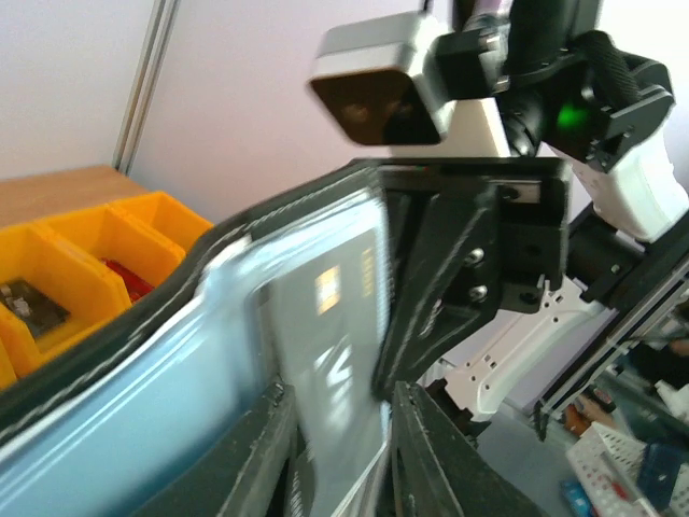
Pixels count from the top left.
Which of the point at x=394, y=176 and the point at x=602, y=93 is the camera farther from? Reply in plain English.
The point at x=602, y=93 sits farther back.
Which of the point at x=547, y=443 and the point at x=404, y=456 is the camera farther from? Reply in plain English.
The point at x=547, y=443 sits farther back.
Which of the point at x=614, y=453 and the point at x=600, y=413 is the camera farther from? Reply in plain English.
The point at x=600, y=413 sits farther back.
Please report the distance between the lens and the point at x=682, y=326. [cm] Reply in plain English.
Somewhere near 70.0cm.
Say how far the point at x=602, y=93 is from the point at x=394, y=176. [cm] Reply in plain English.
It comes to 13.0cm.
